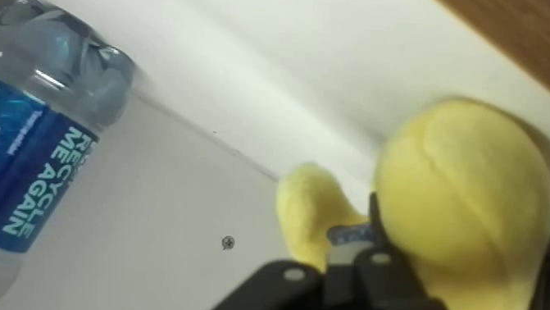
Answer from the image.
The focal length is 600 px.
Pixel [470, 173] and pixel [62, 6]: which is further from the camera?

Pixel [62, 6]

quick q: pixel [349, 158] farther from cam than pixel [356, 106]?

Yes

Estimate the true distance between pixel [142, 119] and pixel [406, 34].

Approx. 0.279 m

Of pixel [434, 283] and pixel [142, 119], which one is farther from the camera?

Pixel [142, 119]

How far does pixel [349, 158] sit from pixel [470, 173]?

Approx. 0.131 m

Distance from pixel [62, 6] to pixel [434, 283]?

Approx. 0.213 m

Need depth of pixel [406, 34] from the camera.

Approx. 0.123 m

